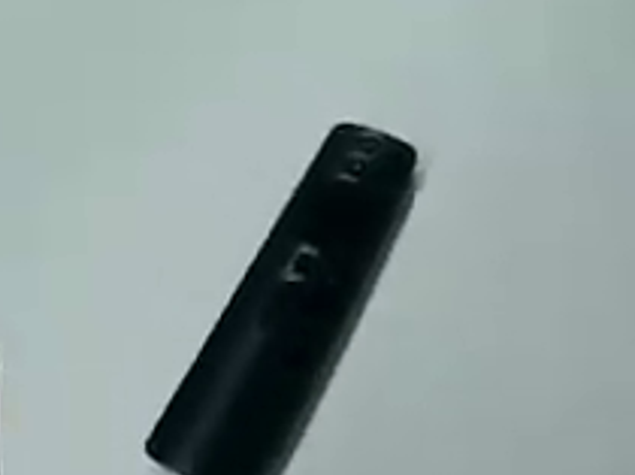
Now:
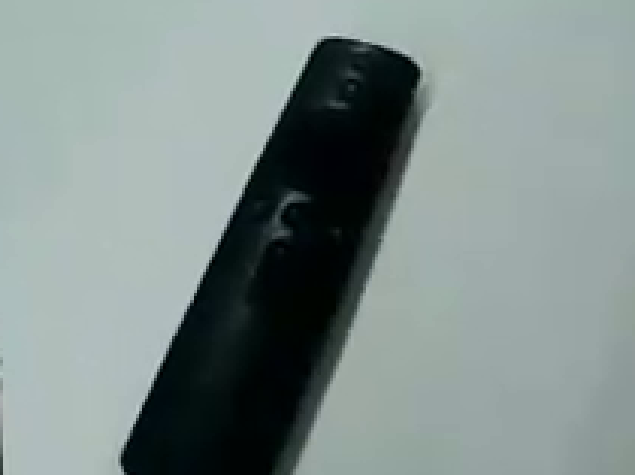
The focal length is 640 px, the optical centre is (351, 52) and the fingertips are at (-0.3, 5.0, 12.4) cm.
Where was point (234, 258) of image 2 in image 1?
[253, 292]
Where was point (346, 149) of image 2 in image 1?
[351, 214]
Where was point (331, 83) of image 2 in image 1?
[341, 162]
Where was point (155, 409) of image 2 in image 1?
[180, 405]
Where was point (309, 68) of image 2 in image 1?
[324, 149]
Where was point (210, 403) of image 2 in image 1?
[226, 402]
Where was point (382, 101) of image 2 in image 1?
[384, 178]
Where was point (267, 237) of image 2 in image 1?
[281, 279]
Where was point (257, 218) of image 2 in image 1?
[274, 264]
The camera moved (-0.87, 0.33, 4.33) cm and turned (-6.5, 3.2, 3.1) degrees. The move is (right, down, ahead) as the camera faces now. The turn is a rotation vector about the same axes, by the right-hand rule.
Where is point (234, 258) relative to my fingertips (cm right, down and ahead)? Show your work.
Match in image 1: (253, 292)
Lens distortion: too large to triangulate
Depth ≈ 16.4 cm
Right of the camera ≈ -3.1 cm
Down from the camera ≈ 5.5 cm
Offset = (right, down, depth) − fingertips = (-3.1, 5.5, 16.4) − (-0.3, 5.0, 12.4) = (-2.8, 0.5, 4.0) cm
If I closed now, would that point be between the fingertips? no
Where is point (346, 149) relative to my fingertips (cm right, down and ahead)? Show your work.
Match in image 1: (351, 214)
Lens distortion: small
Corrected for the turn = (351, 214) rotated by (6.5, -3.2, -3.1) degrees = (322, 139)
Shift in x = 322 − 346 = -24 px
Pixels from centre = 322 − 351 = -29 px
Depth = (focal length × move right − pixels from centre × move ahead) ÷ shift = (640 × (-0.87) − (-29) × 4.33) ÷ (-24) = (-556.8 − (-125.57)) ÷ (-24) = -431.23 ÷ (-24) = 18.0 cm
Right of the camera = (x − centre x) × depth ÷ focal length = (346 − 351) × 18.0 ÷ 640 = -0.1 cm
Down from the camera = (y − centre y) × depth ÷ focal length = (149 − 52) × 18.0 ÷ 640 = 2.7 cm
Offset = (right, down, depth) − fingertips = (-0.1, 2.7, 18.0) − (-0.3, 5.0, 12.4) = (0.2, -2.3, 5.6) cm
If I closed now, would that point be between the fingertips? no
